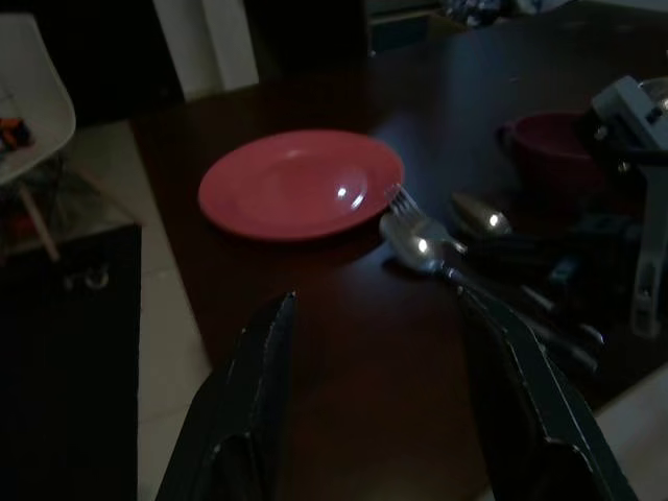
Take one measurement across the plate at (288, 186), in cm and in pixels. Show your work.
Physical size ≈ 20.7 cm
Edges: (199, 195), (403, 175)
Size in the image = √((403 - 199)² + (195 - 175)²) = 205 px
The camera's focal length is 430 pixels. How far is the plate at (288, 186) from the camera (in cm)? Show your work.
Depth = focal length × physical size / size in the image = 430 × 20.7 / 205 = 43.4 cm
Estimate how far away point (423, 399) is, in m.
0.26
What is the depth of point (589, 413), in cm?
6.8
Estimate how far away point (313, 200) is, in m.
0.43
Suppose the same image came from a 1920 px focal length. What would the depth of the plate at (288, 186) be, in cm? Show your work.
Depth = focal length × physical size / size in the image = 1920 × 20.7 / 205 = 193.9 cm
